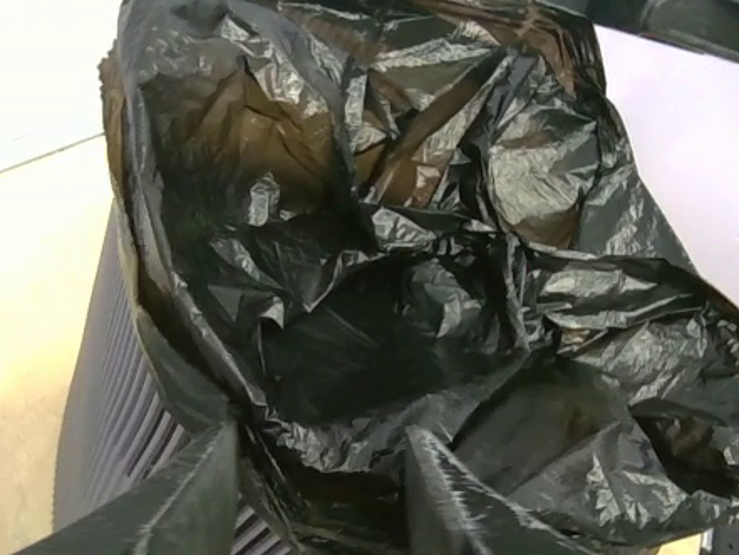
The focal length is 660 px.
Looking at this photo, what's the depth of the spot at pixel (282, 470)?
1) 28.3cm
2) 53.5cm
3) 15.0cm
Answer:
3
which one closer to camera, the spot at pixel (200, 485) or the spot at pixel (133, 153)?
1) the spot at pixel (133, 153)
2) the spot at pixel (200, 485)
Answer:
2
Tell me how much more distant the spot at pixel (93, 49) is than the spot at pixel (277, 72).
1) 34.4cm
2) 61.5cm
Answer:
1
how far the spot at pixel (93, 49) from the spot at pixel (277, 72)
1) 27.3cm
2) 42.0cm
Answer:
2
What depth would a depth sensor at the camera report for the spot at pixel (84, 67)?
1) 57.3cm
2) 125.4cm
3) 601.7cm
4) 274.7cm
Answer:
1
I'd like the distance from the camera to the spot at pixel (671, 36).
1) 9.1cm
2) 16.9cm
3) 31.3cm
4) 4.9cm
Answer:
3
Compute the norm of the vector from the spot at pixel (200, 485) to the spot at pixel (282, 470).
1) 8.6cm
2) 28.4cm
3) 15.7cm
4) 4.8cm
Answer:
4
